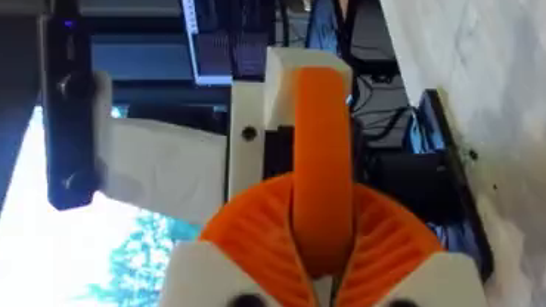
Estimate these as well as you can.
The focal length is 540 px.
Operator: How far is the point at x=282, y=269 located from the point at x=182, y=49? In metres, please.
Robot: 3.801 meters.
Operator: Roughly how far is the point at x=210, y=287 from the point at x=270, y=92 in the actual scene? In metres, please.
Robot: 0.171 meters.
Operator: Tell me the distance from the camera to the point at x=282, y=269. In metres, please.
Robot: 0.129 meters.
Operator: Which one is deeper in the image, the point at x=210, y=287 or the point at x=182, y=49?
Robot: The point at x=182, y=49.
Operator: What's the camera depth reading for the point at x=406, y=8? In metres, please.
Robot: 0.620 meters.
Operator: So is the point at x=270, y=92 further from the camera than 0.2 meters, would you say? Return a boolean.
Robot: True
